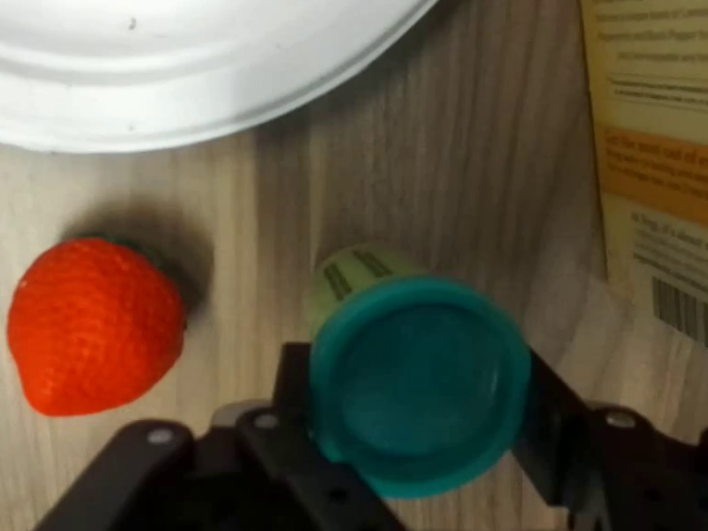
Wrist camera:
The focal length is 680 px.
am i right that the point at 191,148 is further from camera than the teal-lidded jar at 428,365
yes

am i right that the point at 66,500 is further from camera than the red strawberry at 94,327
no

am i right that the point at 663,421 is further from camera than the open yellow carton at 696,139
yes

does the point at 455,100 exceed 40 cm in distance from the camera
no

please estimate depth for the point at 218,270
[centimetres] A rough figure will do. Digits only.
20

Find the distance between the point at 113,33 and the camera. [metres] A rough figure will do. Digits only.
0.17

